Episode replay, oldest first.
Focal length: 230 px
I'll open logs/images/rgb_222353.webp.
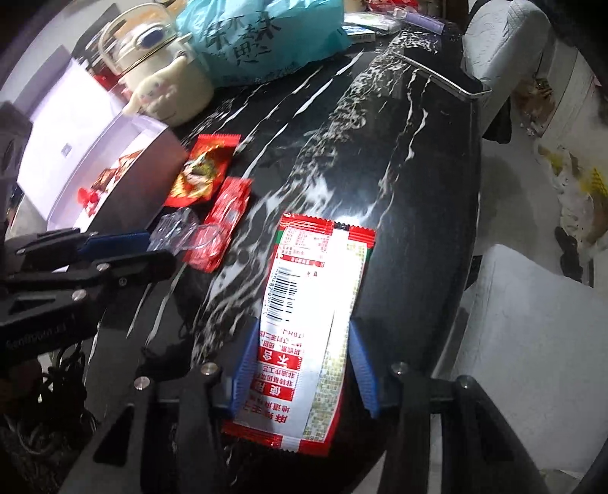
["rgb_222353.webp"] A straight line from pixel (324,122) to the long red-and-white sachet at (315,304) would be 166 mm long.
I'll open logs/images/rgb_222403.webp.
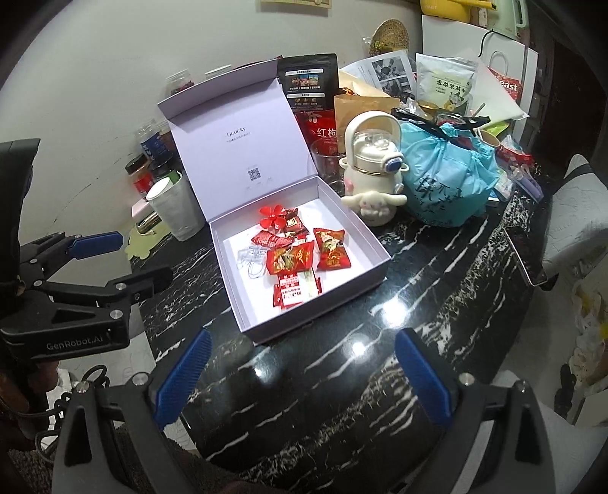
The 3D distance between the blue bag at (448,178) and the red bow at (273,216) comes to 308 mm.
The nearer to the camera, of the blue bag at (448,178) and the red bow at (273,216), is the blue bag.
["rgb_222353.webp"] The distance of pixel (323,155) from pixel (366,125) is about 54 mm.
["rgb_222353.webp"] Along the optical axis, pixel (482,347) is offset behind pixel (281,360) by 216 mm.
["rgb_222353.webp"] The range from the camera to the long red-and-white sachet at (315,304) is 121 mm.
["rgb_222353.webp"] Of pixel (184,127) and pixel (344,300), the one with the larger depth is pixel (184,127).
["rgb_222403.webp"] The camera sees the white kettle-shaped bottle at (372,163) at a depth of 299 mm.
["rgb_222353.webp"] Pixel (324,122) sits 188 mm from the camera.
